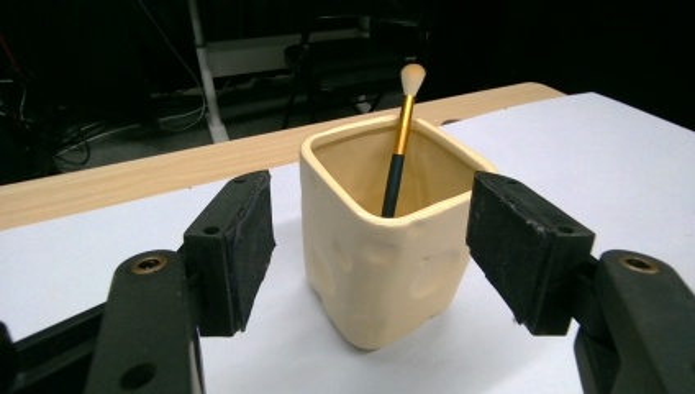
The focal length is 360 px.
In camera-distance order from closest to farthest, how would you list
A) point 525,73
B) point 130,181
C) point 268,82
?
point 130,181
point 525,73
point 268,82

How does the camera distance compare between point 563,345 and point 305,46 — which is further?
point 305,46

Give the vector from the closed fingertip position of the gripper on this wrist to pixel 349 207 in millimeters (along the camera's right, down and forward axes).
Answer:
(-9, 3, 40)

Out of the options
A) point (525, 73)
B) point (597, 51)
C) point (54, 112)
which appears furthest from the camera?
point (54, 112)

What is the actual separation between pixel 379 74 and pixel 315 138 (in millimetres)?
1052

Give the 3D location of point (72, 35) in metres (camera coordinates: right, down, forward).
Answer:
(-1.039, -0.612, 1.336)

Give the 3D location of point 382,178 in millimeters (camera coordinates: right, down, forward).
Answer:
(23, -13, 237)

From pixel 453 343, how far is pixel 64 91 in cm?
181.4

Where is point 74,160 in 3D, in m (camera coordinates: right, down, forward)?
(-1.095, -0.149, 1.416)

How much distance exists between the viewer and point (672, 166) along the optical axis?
15.37 inches

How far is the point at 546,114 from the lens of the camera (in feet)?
1.560

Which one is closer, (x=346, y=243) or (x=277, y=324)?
(x=346, y=243)

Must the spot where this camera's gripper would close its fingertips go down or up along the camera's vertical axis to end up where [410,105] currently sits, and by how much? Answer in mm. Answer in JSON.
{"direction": "up", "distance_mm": 55}

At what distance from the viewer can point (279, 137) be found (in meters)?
0.443

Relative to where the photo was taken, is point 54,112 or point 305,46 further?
point 54,112

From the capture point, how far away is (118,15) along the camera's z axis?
52.08 inches

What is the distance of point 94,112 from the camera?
5.028 feet

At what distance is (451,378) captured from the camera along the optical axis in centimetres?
20.5

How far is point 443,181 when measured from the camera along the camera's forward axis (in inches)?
8.25

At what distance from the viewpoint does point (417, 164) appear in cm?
22.5

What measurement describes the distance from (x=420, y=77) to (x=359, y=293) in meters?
0.126

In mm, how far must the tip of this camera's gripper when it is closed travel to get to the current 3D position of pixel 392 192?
102

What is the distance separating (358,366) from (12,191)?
14.64 inches

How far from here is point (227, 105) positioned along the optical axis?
184.8cm

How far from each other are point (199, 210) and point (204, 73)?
1.326 metres

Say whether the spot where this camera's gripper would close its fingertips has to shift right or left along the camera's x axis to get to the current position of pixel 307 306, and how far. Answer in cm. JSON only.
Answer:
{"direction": "left", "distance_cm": 3.7}

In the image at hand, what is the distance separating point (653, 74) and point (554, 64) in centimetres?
30.2
